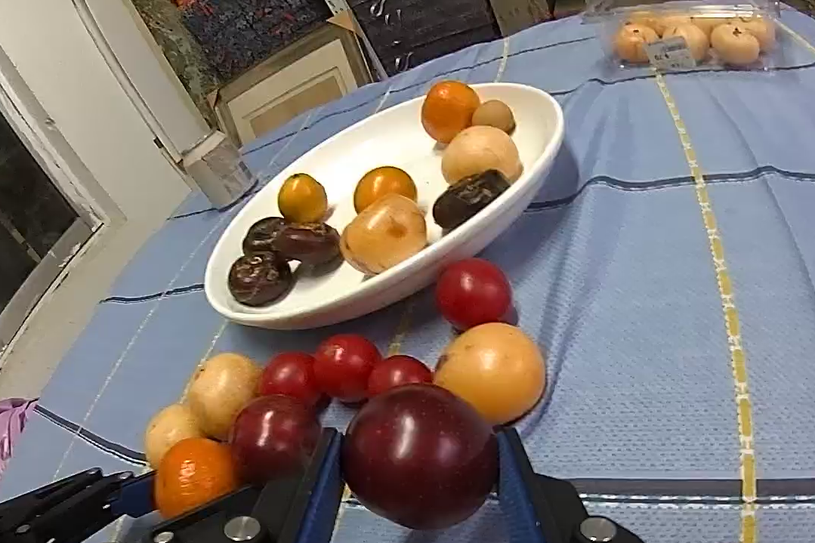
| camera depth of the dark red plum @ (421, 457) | 10.5 centimetres |
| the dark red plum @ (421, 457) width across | 3.9 centimetres |
